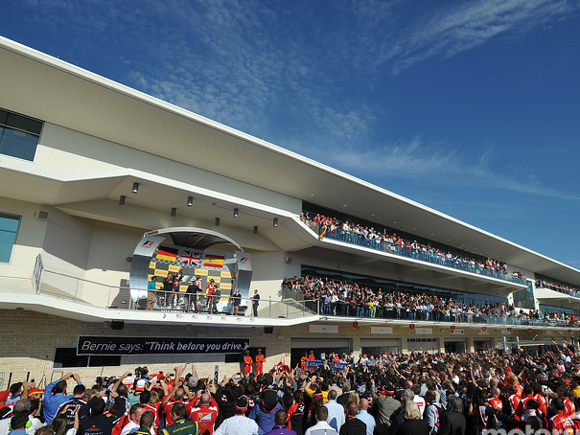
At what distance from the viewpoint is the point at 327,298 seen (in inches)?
717

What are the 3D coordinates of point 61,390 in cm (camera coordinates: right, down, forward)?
(-411, 315, 719)

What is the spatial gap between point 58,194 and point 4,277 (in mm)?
3043

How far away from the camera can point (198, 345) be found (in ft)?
52.9

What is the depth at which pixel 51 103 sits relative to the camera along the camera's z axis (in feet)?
46.5

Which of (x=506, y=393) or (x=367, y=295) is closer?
(x=506, y=393)

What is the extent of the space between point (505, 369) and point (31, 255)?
15877 mm

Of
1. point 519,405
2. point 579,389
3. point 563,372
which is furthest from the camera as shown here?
point 563,372

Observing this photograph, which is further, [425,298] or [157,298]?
[425,298]

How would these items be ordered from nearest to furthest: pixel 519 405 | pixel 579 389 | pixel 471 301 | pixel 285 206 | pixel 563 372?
pixel 519 405 → pixel 579 389 → pixel 563 372 → pixel 285 206 → pixel 471 301

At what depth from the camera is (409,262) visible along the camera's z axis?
2364 cm

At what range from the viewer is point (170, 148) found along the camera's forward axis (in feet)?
55.4

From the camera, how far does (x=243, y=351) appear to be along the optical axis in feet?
56.3

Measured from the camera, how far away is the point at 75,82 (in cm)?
1379

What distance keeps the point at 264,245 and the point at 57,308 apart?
969cm

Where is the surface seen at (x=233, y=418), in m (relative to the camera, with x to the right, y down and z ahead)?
(-0.79, 2.87, 5.43)

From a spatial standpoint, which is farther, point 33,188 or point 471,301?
point 471,301

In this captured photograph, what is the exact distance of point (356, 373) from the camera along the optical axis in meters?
11.8

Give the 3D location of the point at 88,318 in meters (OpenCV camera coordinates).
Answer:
(-6.77, 3.45, 13.40)

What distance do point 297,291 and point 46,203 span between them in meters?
10.9

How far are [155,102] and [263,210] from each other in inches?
235

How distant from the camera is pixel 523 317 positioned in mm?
31048

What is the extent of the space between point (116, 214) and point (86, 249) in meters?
1.82
